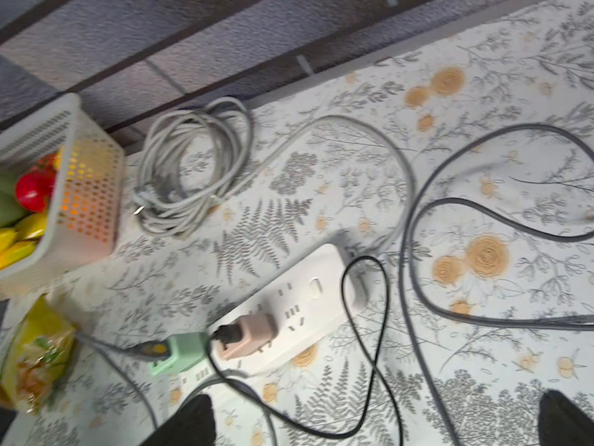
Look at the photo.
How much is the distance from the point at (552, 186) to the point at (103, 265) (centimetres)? My estimate is 64.8 centimetres.
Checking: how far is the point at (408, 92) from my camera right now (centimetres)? 39.9 centimetres from the camera.
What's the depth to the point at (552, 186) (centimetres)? Looks like 27.9 centimetres.
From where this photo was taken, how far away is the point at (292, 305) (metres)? Somewhere near 0.370 metres.
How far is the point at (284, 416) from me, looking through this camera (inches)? 14.5 inches.
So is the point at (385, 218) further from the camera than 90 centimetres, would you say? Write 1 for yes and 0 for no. 0
